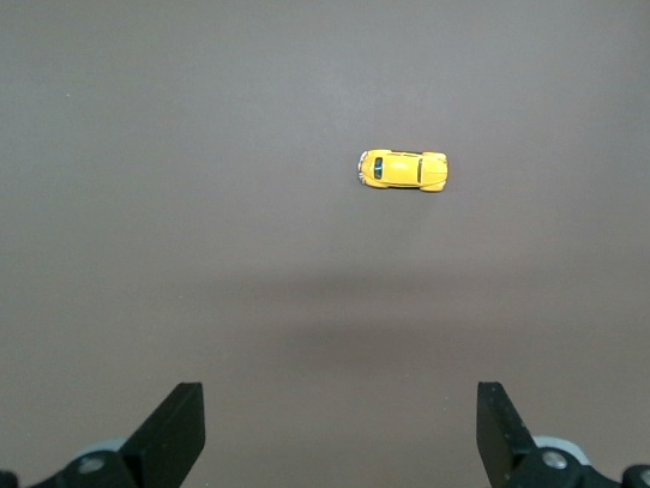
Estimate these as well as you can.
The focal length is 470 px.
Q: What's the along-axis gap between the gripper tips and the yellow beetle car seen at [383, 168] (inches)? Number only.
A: 15.9
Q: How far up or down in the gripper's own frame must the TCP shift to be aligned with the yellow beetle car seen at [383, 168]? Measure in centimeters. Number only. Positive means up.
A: 8.5
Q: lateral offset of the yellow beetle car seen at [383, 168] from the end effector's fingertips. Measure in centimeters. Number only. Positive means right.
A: 2.3
